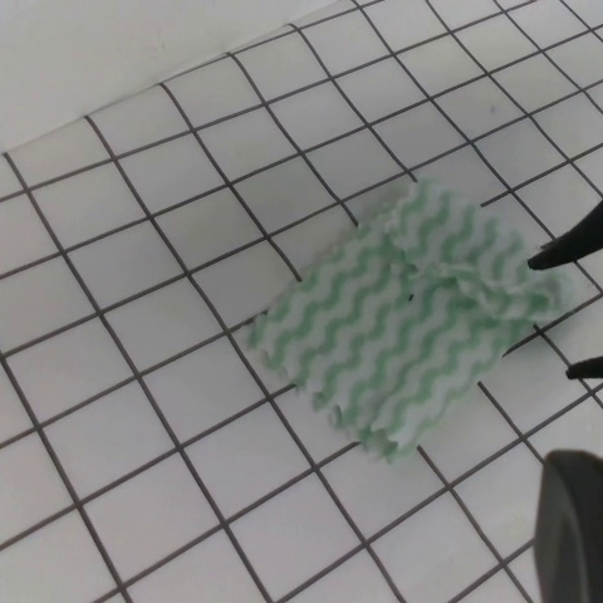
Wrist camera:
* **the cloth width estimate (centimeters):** 10.2
